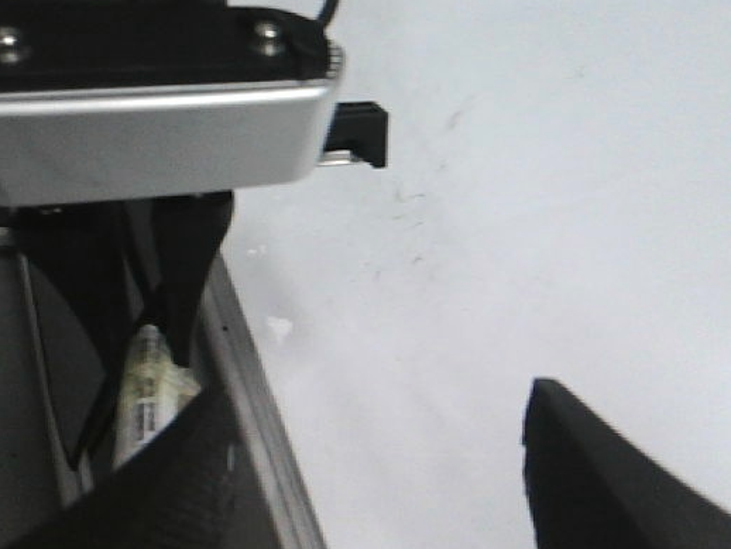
<question>Straight-line distance, the point at 106,546 to the point at 407,459 (millimeters)? Use a full sentence.</question>
<answer>Measured in 3D, the distance from the point at 106,546 to the point at 407,459 is 245 millimetres.</answer>
<question>Tell me whether the point at 449,35 is closer to the camera than the point at 407,459. (Y/N)</question>
<answer>N.</answer>
<question>Is the point at 374,19 nearer to the camera than the point at 86,261, or the other way round? Use a full sentence.</question>
<answer>In this photo, of the point at 86,261 and the point at 374,19, the one closer to the camera is the point at 86,261.</answer>
<question>Report the depth difference of the point at 610,367 with respect to the point at 106,546. (Unit: millimeters) Use a full sentence.</question>
<answer>The distance from the camera to the point at 610,367 exceeds that to the point at 106,546 by 232 millimetres.</answer>
<question>Distance from camera to the point at 27,429: does it exceed 2000 millimetres? (Y/N)</question>
<answer>N.</answer>
<question>Determine the distance from the point at 610,367 to the point at 86,261. (Unit: millimeters) Use a full sentence.</question>
<answer>Measured in 3D, the distance from the point at 610,367 to the point at 86,261 is 217 millimetres.</answer>
<question>how far is it the point at 27,429 to the point at 374,19
(Unit: millimeters) Use a full sentence.</question>
<answer>A string stretched from the point at 27,429 to the point at 374,19 would measure 992 millimetres.</answer>
